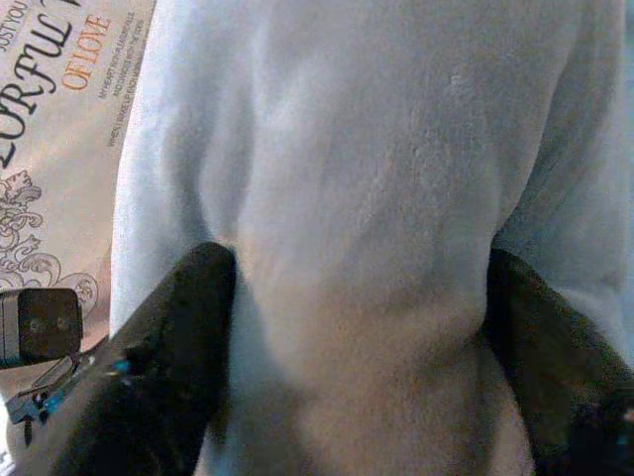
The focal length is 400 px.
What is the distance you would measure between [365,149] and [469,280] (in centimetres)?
3.2

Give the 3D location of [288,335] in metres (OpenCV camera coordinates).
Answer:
(-0.005, 0.019, 0.076)

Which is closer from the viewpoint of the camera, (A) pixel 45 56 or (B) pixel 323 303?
(B) pixel 323 303

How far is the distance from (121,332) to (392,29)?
7.0 cm

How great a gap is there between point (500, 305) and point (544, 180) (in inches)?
1.32

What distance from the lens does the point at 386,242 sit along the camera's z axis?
72 mm

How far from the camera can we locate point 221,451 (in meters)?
0.076

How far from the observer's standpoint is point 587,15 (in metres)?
0.079

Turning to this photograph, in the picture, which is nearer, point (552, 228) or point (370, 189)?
point (370, 189)

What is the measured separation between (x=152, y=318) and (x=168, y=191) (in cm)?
4.1

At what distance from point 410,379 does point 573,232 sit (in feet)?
0.189

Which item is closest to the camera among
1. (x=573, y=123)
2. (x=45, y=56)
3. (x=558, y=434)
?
(x=558, y=434)

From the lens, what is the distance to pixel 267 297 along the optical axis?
8.0cm

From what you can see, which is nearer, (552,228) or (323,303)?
(323,303)

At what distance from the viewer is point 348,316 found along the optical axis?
0.073 metres

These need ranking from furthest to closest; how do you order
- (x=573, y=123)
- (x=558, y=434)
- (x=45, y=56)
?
(x=45, y=56) → (x=573, y=123) → (x=558, y=434)

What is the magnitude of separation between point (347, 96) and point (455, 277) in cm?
3.9

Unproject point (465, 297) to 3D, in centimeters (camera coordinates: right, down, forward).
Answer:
(2.8, 1.2, 7.6)

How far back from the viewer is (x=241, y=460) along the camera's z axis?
0.076 meters

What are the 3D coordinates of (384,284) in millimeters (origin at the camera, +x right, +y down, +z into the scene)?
(12, 9, 72)

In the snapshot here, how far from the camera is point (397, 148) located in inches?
2.80

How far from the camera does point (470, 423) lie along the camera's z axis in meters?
0.075

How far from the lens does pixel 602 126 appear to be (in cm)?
9.0
